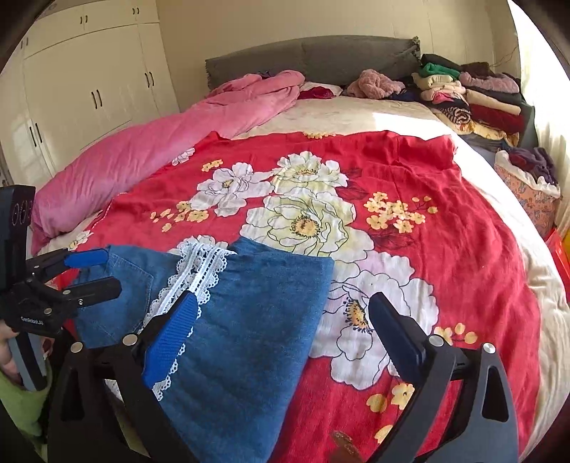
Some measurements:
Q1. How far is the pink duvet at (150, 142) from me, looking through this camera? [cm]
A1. 56.0

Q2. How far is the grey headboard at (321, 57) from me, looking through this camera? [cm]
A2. 145.1

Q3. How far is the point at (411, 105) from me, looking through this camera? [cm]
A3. 103.6

